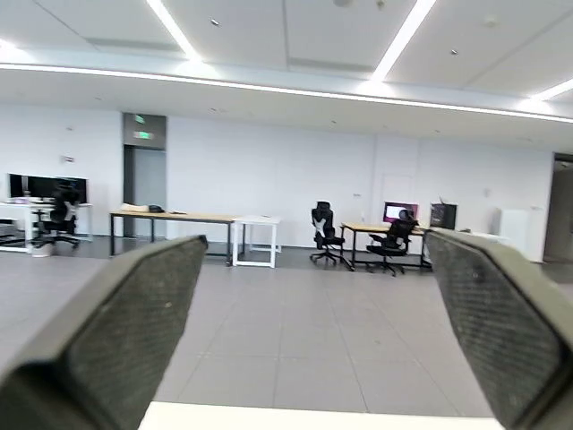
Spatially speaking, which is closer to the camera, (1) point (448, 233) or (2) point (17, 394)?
(2) point (17, 394)

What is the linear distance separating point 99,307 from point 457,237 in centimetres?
8.9

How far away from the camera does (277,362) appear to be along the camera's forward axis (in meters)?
1.618

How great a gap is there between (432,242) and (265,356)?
1.786m

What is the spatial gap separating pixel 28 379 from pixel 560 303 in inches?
3.80

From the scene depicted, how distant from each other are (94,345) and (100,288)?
12mm

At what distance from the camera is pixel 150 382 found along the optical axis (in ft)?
0.215

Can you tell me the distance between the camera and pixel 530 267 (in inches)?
2.40

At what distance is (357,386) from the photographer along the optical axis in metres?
1.478

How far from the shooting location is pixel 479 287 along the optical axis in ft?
0.218

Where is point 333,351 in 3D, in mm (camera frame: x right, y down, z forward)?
(198, 808, 1778)

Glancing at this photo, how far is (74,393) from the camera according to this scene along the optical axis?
4.8cm

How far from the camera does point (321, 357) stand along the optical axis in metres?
1.710

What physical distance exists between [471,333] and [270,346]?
187.9 cm

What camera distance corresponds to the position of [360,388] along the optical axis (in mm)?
1462

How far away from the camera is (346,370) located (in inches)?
63.21

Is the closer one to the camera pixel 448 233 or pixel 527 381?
pixel 527 381

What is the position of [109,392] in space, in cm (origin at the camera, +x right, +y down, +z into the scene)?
(-3.9, 3.3, 5.4)

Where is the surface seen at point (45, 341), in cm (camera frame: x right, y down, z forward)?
(-4.5, 2.0, 4.7)

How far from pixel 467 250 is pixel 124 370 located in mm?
85
